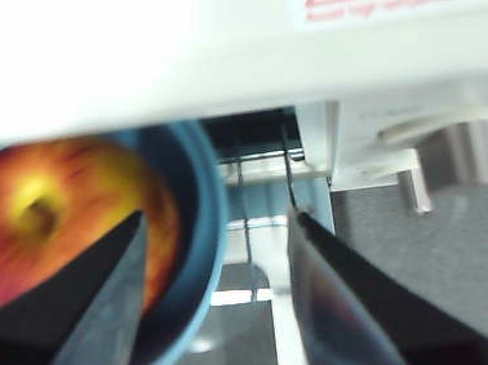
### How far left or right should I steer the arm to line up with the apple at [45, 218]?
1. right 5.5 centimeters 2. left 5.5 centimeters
2

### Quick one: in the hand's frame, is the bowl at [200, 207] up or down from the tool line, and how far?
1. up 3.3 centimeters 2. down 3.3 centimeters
2

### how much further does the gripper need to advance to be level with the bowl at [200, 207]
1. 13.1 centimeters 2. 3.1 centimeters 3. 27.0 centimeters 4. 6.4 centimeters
4

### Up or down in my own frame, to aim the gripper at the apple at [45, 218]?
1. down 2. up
1

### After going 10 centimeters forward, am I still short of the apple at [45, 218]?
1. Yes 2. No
2

